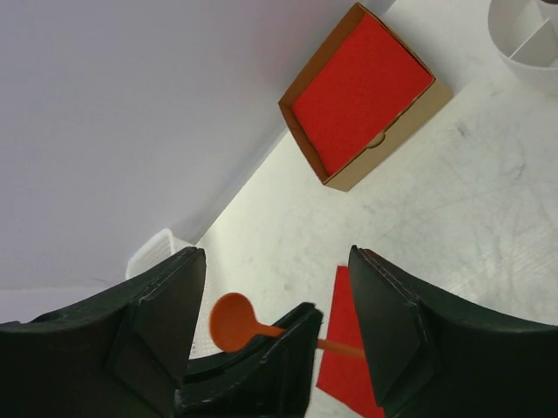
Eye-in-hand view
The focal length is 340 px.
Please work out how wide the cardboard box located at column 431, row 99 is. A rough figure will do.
22 centimeters

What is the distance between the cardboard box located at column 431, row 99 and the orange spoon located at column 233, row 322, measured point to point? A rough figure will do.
38 centimeters

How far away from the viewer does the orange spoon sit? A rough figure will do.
24 centimeters

